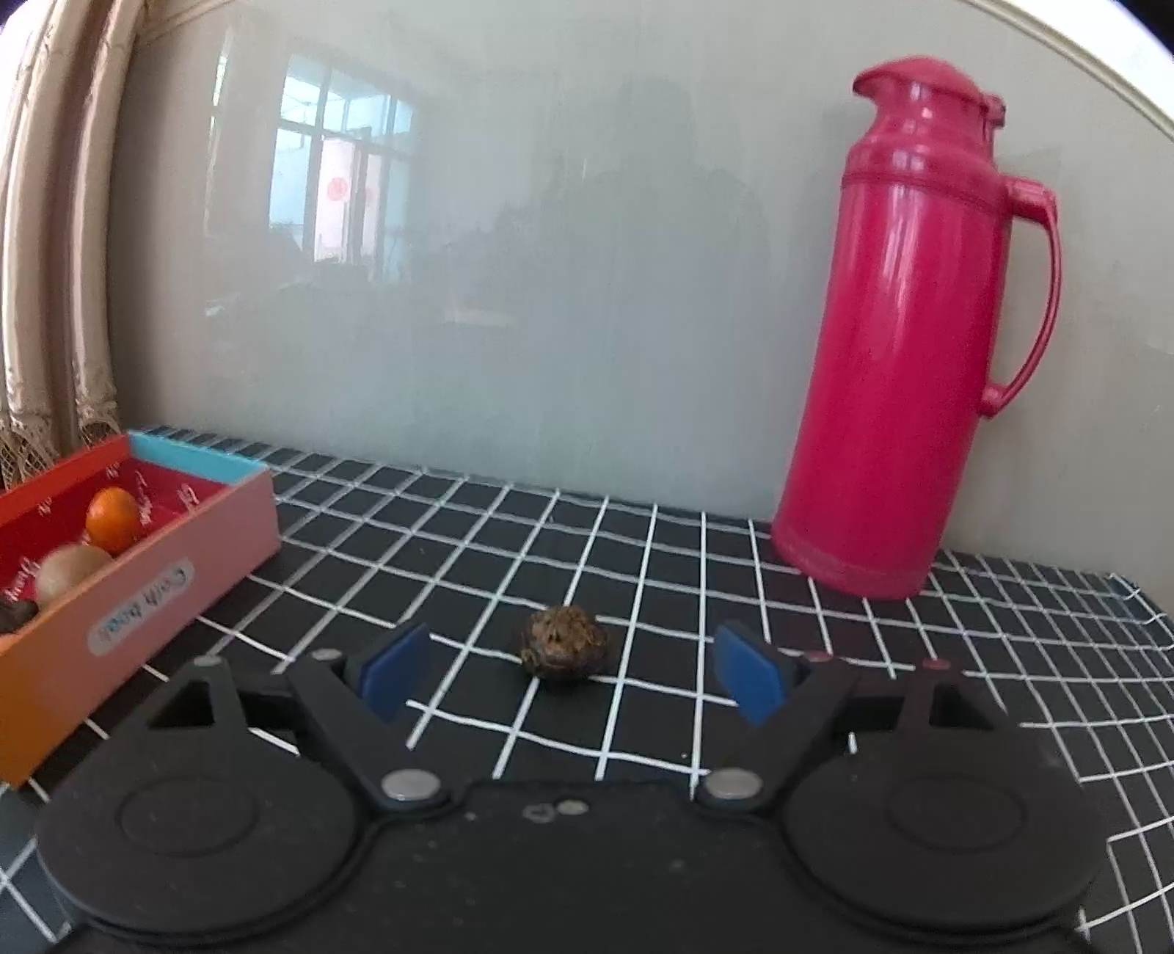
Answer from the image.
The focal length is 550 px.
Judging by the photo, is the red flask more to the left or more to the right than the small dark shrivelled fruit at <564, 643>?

right

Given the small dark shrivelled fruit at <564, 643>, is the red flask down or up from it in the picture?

up

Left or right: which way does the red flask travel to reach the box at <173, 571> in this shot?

left

